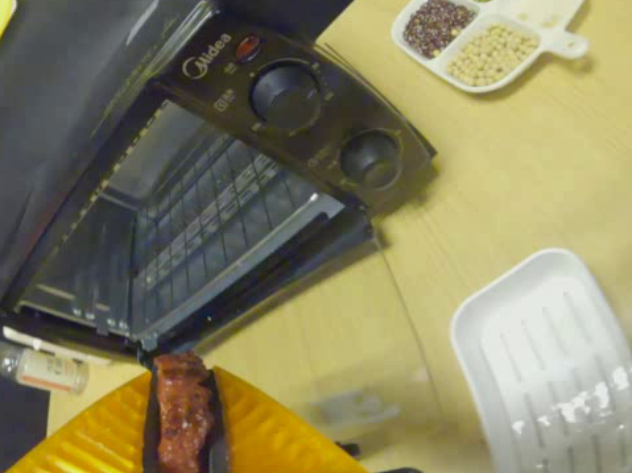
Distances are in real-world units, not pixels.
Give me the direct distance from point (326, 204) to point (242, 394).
It's about 203 millimeters.
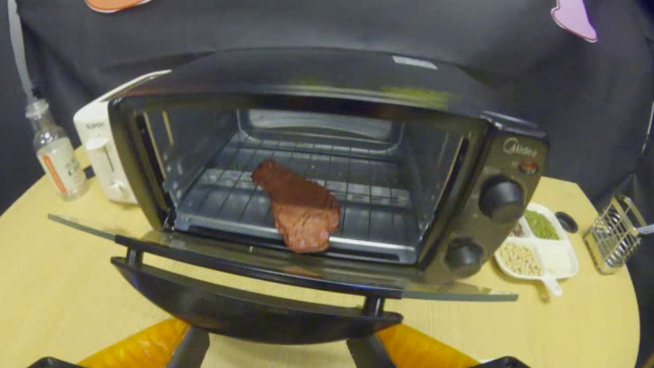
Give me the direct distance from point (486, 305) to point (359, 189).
It's about 213 millimeters.
